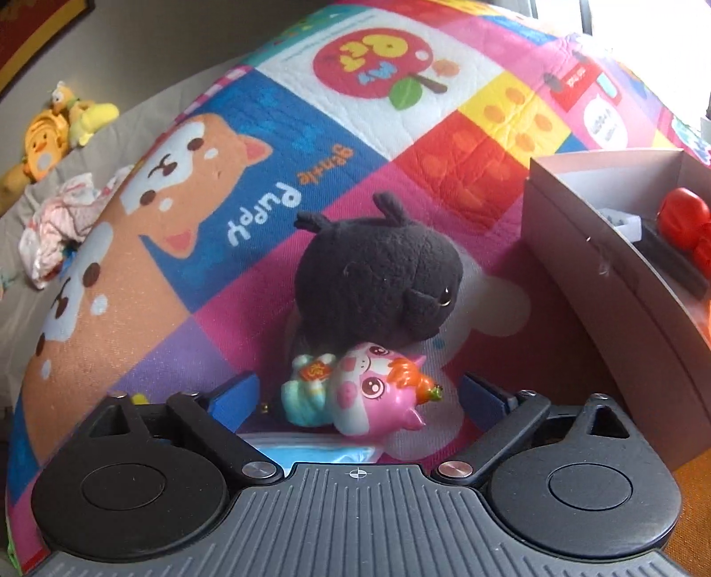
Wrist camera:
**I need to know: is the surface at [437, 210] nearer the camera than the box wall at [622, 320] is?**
no

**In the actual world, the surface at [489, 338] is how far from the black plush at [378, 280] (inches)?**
Close to 3.1 in.

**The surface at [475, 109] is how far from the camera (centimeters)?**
Somewhere near 27.2 cm.

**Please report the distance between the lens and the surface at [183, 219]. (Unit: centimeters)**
22.5 cm or so.

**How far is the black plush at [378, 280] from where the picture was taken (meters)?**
About 0.151 m from the camera.

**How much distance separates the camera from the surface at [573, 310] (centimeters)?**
It's about 17.4 cm away.

